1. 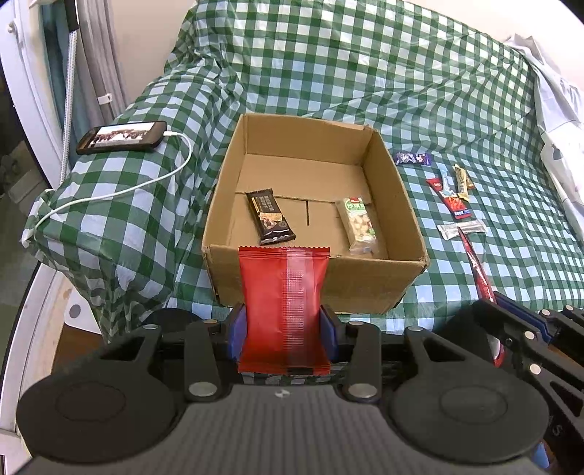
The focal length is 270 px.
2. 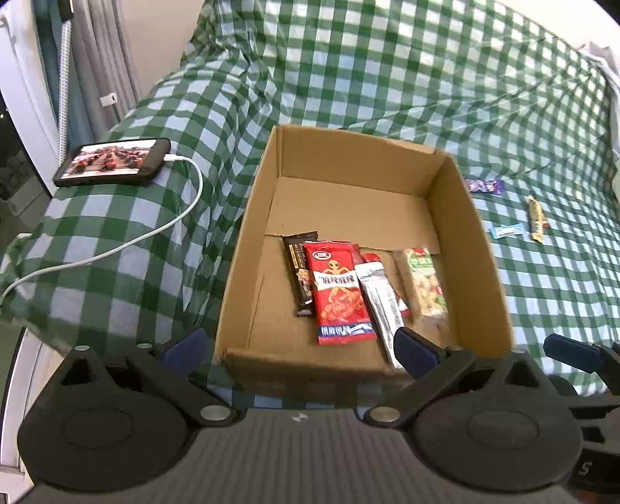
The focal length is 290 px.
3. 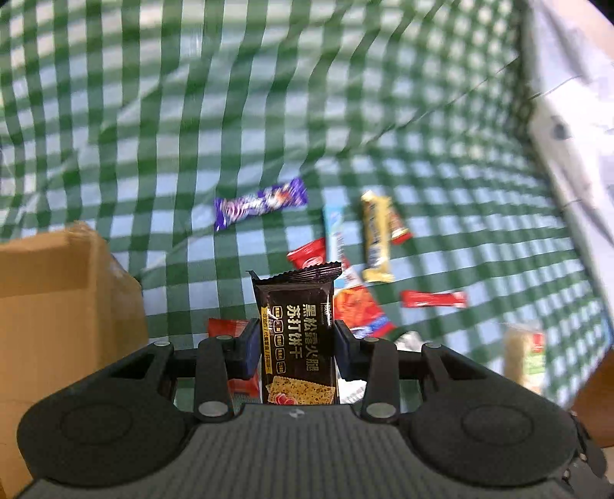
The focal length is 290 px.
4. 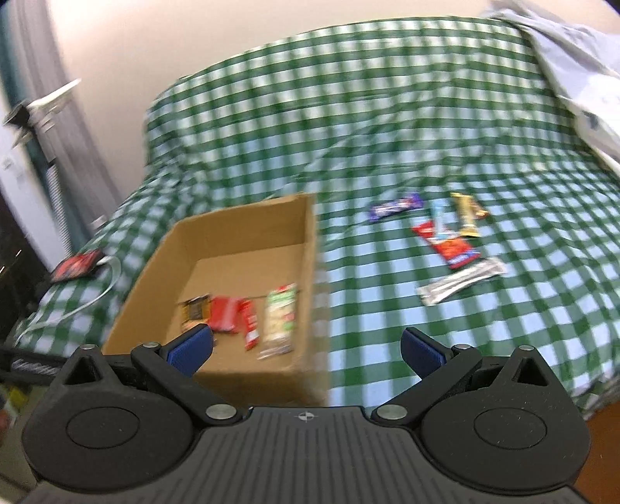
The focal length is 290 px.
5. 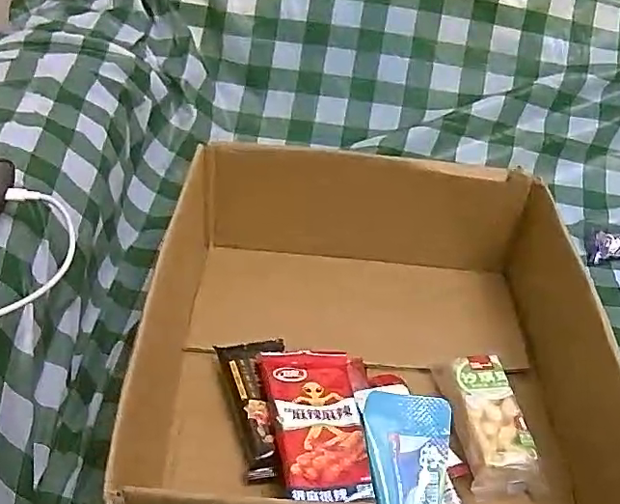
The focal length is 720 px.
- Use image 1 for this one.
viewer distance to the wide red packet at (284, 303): 5.7 inches
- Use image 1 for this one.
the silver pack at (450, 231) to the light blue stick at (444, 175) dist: 7.7 inches
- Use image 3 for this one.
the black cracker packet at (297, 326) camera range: 5.6 inches
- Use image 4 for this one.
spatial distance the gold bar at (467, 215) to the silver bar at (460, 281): 6.4 inches
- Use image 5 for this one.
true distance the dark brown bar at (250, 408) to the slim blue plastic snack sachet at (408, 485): 12.2 inches
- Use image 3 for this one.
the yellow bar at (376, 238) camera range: 13.1 inches
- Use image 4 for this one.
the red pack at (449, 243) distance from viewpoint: 18.5 inches
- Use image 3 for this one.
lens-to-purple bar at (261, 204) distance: 13.1 inches
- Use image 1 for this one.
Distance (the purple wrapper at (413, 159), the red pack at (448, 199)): 5.6 inches
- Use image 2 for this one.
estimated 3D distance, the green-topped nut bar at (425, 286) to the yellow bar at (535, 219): 15.5 inches
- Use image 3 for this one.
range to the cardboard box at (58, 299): 9.1 inches
